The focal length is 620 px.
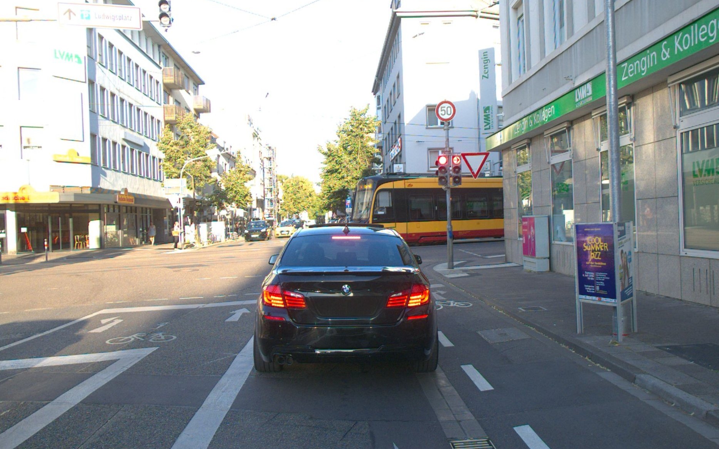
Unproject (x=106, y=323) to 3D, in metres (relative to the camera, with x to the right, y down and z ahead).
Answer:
(-3.97, 1.47, 9.78)

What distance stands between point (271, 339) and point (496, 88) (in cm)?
1546

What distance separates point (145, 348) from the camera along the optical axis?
7785 mm

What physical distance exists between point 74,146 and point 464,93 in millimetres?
27207

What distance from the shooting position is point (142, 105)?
47.3m

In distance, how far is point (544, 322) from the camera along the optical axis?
8200 millimetres

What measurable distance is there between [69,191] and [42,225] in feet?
14.7

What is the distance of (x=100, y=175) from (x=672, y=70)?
35.4m

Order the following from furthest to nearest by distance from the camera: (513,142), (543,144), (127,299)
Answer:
1. (513,142)
2. (543,144)
3. (127,299)

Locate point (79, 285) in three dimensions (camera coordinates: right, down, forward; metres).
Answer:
(-7.23, 1.50, 16.15)

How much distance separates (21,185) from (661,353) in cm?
3496

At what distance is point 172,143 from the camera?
2097 inches

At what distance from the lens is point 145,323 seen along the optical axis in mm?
9735

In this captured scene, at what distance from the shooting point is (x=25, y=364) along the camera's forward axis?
691cm

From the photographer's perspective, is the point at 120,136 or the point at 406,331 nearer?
the point at 406,331

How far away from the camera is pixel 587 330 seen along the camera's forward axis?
7.39 m

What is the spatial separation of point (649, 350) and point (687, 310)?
274 cm

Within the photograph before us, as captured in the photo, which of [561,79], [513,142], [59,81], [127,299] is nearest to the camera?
[127,299]

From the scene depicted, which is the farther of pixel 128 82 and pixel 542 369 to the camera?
pixel 128 82

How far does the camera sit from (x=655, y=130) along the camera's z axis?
10098mm

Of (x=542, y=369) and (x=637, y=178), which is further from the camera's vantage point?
(x=637, y=178)

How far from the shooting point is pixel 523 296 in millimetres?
10979

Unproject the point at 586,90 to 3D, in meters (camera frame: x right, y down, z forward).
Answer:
(4.28, -2.40, 11.69)
